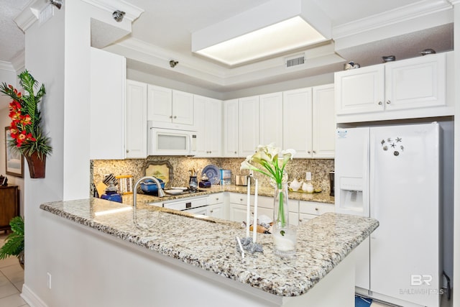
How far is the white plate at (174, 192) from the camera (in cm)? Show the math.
Edge pixels: (164, 192), (183, 192)
Actual size ≈ 24.9 cm
Size in pixels = 183 - 164 = 19 px
Focal length ≈ 280 px
Depth = focal length * actual size / size in pixels = 280 * 24.9 / 19 = 366.9 cm
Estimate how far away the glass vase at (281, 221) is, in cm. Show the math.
Edge pixels: (284, 182), (284, 257)
Actual size ≈ 27.7 cm
Size in pixels = 257 - 182 = 75 px
Depth = focal length * actual size / size in pixels = 280 * 27.7 / 75 = 103.4 cm
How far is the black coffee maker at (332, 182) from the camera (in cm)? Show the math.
Edge pixels: (331, 171), (331, 196)
Actual size ≈ 32.5 cm
Size in pixels = 196 - 171 = 25 px
Depth = focal length * actual size / size in pixels = 280 * 32.5 / 25 = 364.0 cm
